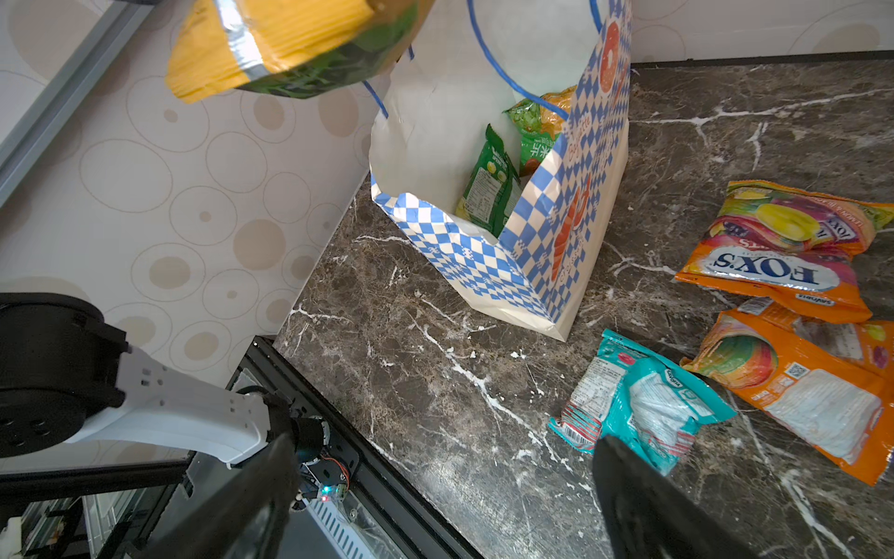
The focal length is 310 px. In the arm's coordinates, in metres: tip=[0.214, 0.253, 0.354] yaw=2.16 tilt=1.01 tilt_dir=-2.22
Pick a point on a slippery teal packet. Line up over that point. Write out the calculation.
Slippery teal packet: at (662, 406)
Going straight down, the gripper lands at: (577, 449)
Error right in the picture: about 0.090 m
Error up in the picture: about 0.037 m
Picture right, in the arm's axes = (cos(yaw), sin(yaw)) = (cos(2.16), sin(2.16)) = (-0.556, 0.831)
Picture up, in the arm's axes = (-sin(yaw), cos(yaw)) = (-0.831, -0.556)
Move = error right * picture right + error up * picture up = 0.090 * (-0.556, 0.831) + 0.037 * (-0.831, -0.556) = (-0.081, 0.054) m
Goal = tip + move = (0.214, 0.253) + (-0.081, 0.054) = (0.133, 0.307) m
Length of the move = sqrt((-0.081)^2 + 0.054^2) = 0.097 m
Lined up before moving (within 0.02 m)? 0.097 >= 0.02, so no
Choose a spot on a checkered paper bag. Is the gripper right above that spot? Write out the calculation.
Checkered paper bag: at (519, 276)
Going straight down, the gripper lands at: (577, 449)
Error right in the picture: about -0.001 m
Error up in the picture: about 0.114 m
Picture right, in the arm's axes = (cos(yaw), sin(yaw)) = (cos(2.16), sin(2.16)) = (-0.556, 0.831)
Picture up, in the arm's axes = (-sin(yaw), cos(yaw)) = (-0.831, -0.556)
Move = error right * picture right + error up * picture up = -0.001 * (-0.556, 0.831) + 0.114 * (-0.831, -0.556) = (-0.094, -0.064) m
Goal = tip + move = (0.214, 0.253) + (-0.094, -0.064) = (0.120, 0.189) m
Length of the move = sqrt((-0.094)^2 + (-0.064)^2) = 0.114 m
Lined up (within 0.02 m)? 0.114 >= 0.02, so no
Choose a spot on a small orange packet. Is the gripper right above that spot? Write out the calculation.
Small orange packet: at (783, 239)
Going straight down, the gripper lands at: (577, 449)
Error right in the picture: about 0.233 m
Error up in the picture: about 0.183 m
Picture right, in the arm's axes = (cos(yaw), sin(yaw)) = (cos(2.16), sin(2.16)) = (-0.556, 0.831)
Picture up, in the arm's axes = (-sin(yaw), cos(yaw)) = (-0.831, -0.556)
Move = error right * picture right + error up * picture up = 0.233 * (-0.556, 0.831) + 0.183 * (-0.831, -0.556) = (-0.282, 0.092) m
Goal = tip + move = (0.214, 0.253) + (-0.282, 0.092) = (-0.068, 0.345) m
Length of the move = sqrt((-0.282)^2 + 0.092^2) = 0.297 m
Lined up (within 0.02 m)? 0.297 >= 0.02, so no
